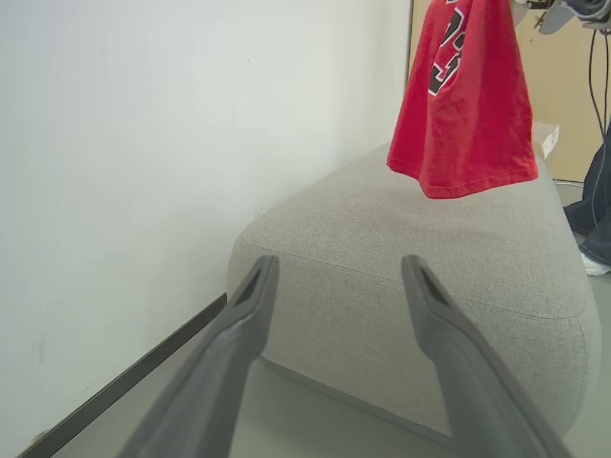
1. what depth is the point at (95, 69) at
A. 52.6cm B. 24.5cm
A
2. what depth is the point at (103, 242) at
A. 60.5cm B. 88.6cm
A
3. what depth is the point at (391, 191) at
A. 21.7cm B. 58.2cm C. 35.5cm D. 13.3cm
B
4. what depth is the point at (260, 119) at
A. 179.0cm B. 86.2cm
B
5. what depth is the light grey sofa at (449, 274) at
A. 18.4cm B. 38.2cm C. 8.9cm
B
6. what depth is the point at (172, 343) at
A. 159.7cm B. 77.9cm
B
